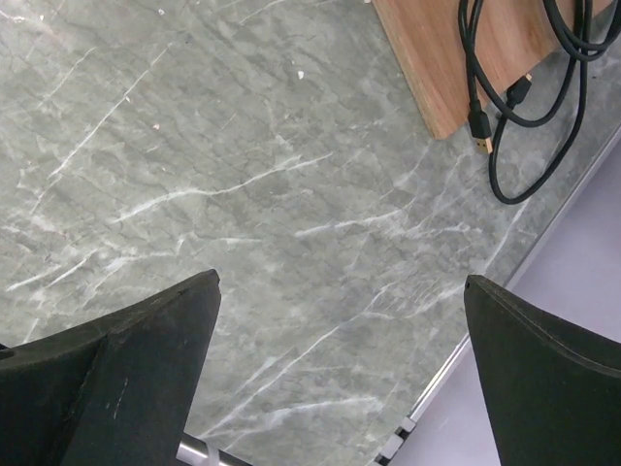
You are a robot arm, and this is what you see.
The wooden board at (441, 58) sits 27.6 cm from the camera.
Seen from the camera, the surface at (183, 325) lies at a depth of 12.6 cm.
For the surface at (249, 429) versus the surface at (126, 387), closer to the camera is the surface at (126, 387).
